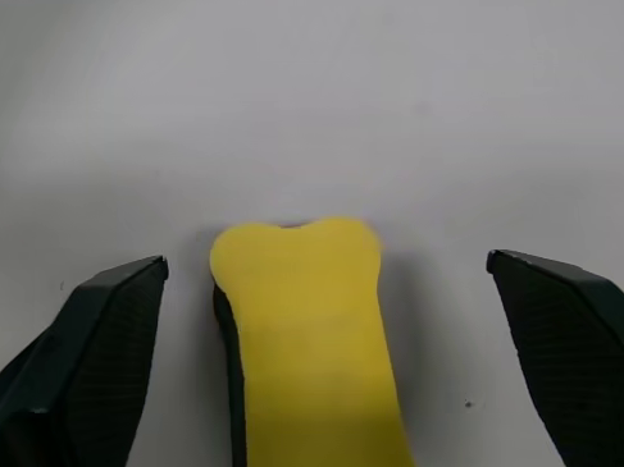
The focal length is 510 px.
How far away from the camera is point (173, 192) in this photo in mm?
139

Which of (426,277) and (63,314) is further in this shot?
(426,277)

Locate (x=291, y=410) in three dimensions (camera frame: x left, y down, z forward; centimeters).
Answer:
(0.4, 3.6, 10.2)

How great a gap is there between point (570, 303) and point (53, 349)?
0.244 feet

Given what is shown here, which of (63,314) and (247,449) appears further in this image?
(247,449)

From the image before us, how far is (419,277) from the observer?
136 mm

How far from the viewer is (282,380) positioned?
0.343ft

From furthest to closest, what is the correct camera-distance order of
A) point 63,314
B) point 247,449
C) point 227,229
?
point 227,229 → point 247,449 → point 63,314

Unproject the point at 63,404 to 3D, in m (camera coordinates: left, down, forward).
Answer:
(0.030, 0.021, 0.058)

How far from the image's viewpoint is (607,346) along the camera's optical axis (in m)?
0.07

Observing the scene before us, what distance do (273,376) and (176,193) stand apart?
6.1cm

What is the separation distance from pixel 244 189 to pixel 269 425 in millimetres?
67

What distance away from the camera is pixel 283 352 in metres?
0.11

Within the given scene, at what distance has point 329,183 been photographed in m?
0.15

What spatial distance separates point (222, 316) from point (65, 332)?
5.6cm

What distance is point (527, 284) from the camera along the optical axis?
0.09 meters

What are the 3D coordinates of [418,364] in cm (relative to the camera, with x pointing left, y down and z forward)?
(-2.6, 3.2, 12.5)

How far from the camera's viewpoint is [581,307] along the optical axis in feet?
0.25

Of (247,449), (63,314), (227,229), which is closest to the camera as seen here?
(63,314)

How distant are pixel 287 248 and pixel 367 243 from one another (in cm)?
1.9

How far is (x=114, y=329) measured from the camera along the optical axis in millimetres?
73
